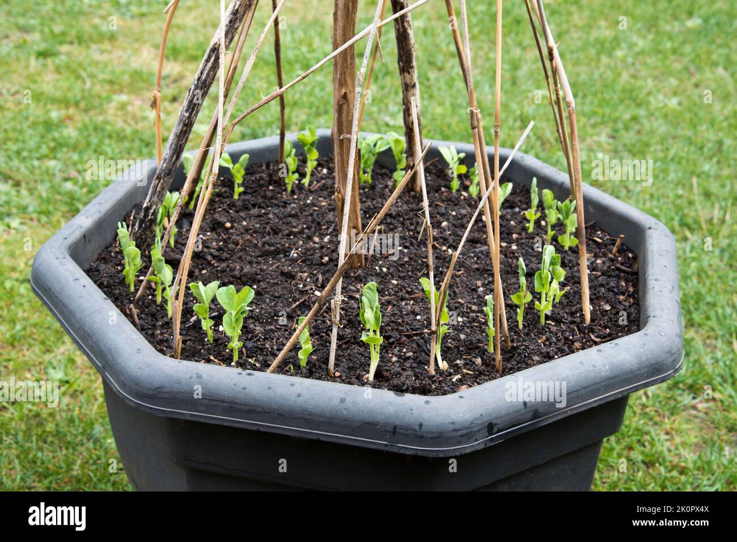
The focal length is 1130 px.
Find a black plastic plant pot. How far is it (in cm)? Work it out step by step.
Pixel: (345, 414)
Opposite edges: (97, 369), (672, 374)
Apparent size = √((672 − 97)² + (374 − 369)²) = 575 px
Real size ≈ 47.8 cm
Depth = focal length × real size ÷ apparent size = 1130 × 47.8 ÷ 575 = 93.9 cm
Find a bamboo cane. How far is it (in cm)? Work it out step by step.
Pixel: (430, 242)
Opposite edges: (412, 96), (434, 372)
Apparent size = √((434 − 412)² + (372 − 96)²) = 277 px
Real size ≈ 24.4 cm
Depth = focal length × real size ÷ apparent size = 1130 × 24.4 ÷ 277 = 99.5 cm
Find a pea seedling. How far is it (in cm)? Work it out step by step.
Pixel: (371, 324)
Opposite edges: (369, 282), (373, 381)
Apparent size = √((373 − 369)² + (381 − 282)²) = 99 px
Real size ≈ 8.6 cm
Depth = focal length × real size ÷ apparent size = 1130 × 8.6 ÷ 99 = 98.2 cm
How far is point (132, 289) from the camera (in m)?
1.111
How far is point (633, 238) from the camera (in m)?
1.175
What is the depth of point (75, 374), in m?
1.488
